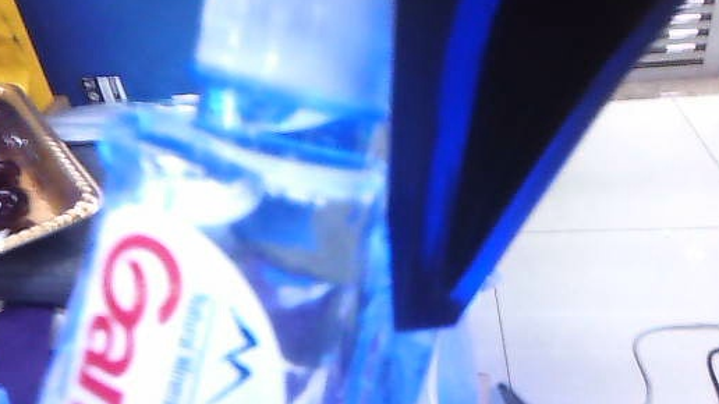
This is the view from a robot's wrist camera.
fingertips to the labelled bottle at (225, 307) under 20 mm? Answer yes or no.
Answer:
No.
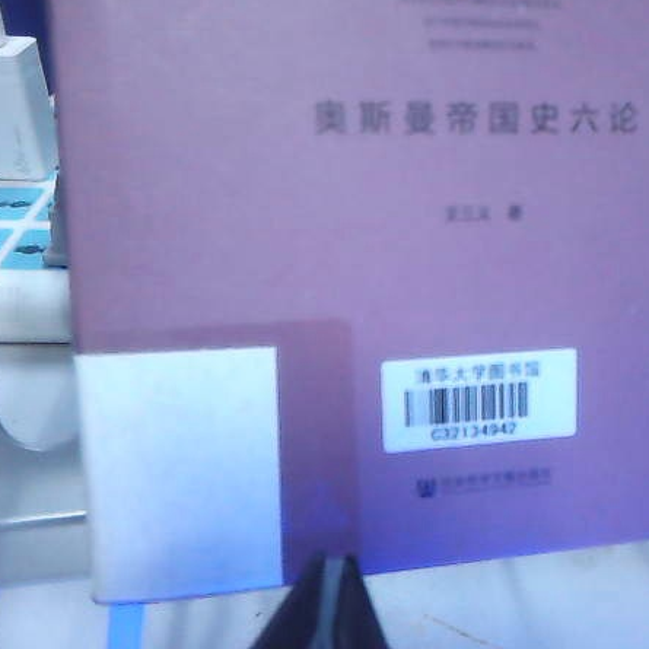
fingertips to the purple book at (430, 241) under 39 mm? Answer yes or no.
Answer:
No.
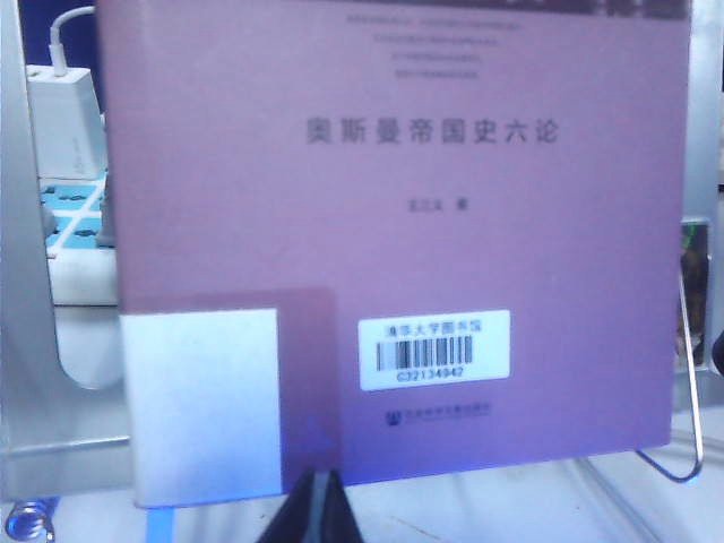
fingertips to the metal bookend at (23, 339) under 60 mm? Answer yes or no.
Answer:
No.
